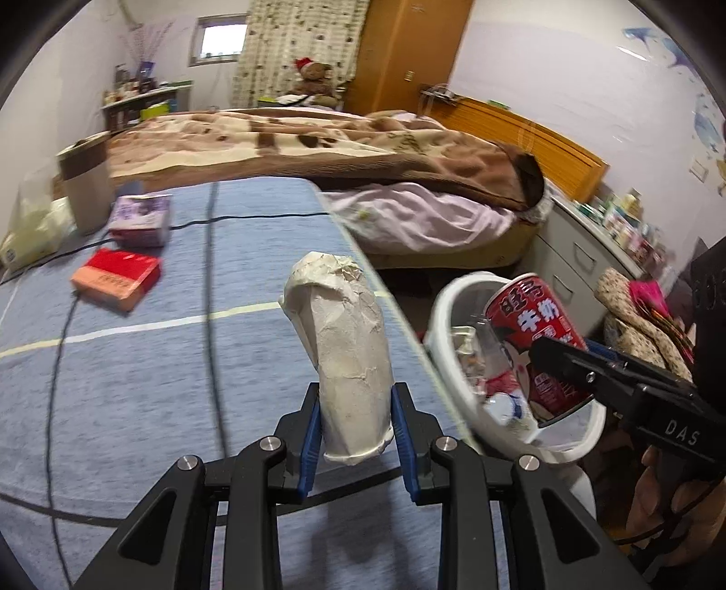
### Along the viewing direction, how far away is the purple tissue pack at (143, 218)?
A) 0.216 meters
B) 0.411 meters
A

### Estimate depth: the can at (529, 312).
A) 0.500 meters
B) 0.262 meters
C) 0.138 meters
C

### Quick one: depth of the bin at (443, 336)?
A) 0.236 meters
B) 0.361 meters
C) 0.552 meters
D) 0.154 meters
A

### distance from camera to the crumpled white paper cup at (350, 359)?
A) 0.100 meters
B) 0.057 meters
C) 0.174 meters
A

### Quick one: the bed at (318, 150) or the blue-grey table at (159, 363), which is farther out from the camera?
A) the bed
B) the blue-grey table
A

